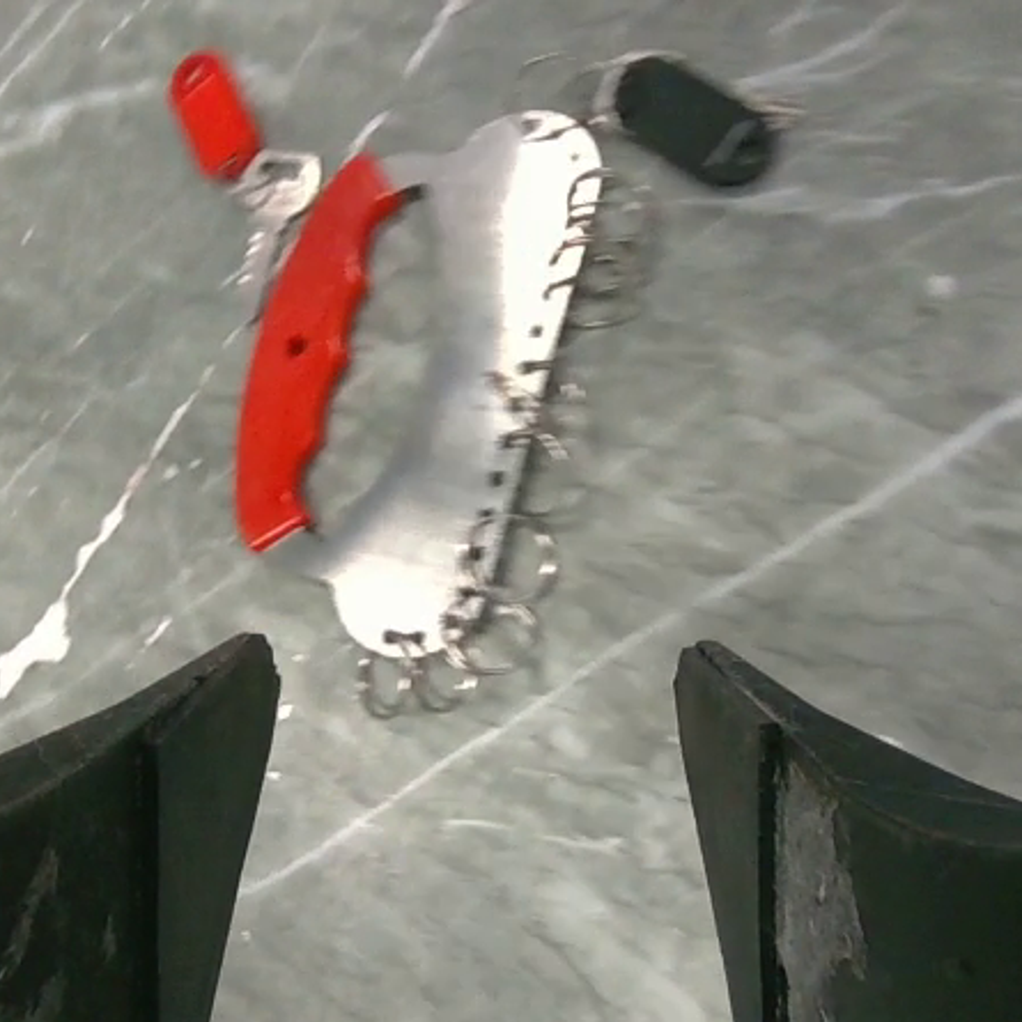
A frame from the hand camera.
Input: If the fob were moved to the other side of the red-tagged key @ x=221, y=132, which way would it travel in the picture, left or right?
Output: left
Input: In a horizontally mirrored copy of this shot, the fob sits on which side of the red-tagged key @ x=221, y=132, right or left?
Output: left
